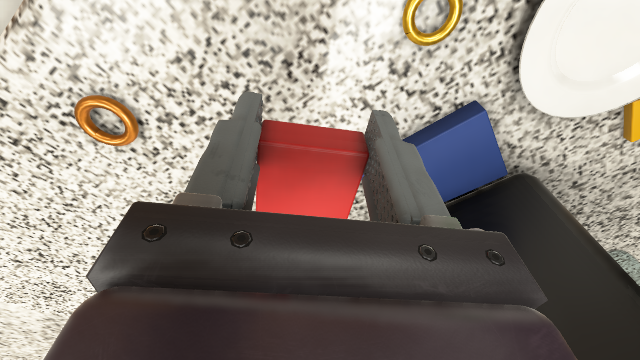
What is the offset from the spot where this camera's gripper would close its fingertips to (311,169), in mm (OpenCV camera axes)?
(-1, 24, -8)

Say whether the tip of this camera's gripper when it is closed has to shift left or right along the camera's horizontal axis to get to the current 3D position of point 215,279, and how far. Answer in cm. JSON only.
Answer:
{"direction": "left", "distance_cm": 1.7}

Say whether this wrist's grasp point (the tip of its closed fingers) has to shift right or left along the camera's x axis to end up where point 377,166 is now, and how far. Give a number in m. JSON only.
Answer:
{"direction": "right", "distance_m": 0.029}

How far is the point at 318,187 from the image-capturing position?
0.151m

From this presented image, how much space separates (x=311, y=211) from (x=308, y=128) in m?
0.048

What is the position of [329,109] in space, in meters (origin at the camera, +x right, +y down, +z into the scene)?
(0.010, -0.072, 0.286)

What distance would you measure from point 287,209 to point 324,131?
0.049 metres

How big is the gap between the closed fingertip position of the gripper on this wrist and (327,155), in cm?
2.3

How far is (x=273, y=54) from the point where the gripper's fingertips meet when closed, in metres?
0.134

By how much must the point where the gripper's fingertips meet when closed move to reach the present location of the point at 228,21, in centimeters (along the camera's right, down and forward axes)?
(-7.2, -10.1, 8.1)

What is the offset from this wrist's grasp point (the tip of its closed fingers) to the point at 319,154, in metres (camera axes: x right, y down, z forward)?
(0.003, 0.017, -0.014)

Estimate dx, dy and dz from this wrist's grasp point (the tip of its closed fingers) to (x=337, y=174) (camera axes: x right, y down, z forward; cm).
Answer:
(1.2, 2.6, -0.5)

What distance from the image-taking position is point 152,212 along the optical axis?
63 millimetres

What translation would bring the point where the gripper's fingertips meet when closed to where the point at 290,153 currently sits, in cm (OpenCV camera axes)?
(-1.1, 1.7, -1.5)

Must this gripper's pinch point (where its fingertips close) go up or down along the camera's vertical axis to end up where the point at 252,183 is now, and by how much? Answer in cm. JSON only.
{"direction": "down", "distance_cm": 3.1}

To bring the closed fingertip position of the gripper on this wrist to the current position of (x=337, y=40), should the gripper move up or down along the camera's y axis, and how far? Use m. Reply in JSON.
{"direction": "up", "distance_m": 0.091}

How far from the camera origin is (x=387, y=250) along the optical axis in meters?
0.065

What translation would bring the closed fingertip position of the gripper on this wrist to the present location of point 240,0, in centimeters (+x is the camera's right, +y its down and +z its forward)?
(-6.0, -11.2, 7.2)

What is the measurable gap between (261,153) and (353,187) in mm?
52

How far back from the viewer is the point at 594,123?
30.8 centimetres
